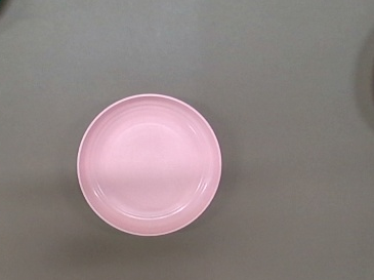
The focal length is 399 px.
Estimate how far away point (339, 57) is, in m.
0.53
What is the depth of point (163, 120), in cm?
54.9
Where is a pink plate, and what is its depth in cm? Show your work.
Position in the image: (149, 164)
Edges: (76, 164), (222, 164)
Apparent size = 222 - 76 = 146 px
Actual size: about 20.0 cm
Depth = focal length * actual size / apparent size = 399 * 20.0 / 146 = 54.7 cm
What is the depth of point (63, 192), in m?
0.58
